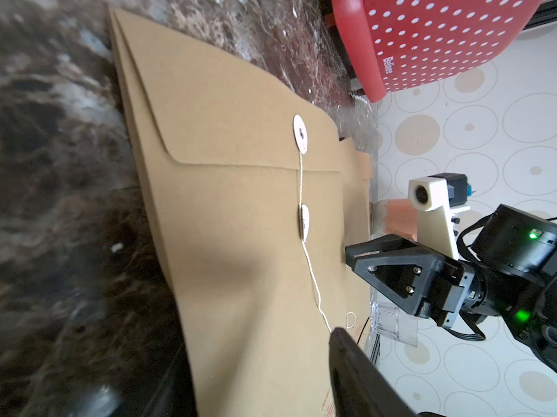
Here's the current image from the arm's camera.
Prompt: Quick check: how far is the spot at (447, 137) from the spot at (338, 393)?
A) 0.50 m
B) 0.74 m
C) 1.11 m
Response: B)

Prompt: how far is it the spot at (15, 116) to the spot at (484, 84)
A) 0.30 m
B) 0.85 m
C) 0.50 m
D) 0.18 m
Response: B)

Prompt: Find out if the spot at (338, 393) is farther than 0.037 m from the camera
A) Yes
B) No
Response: A)

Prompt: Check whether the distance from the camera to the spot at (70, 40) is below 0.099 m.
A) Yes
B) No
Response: A)

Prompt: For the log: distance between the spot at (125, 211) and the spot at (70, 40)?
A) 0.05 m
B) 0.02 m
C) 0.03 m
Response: A)

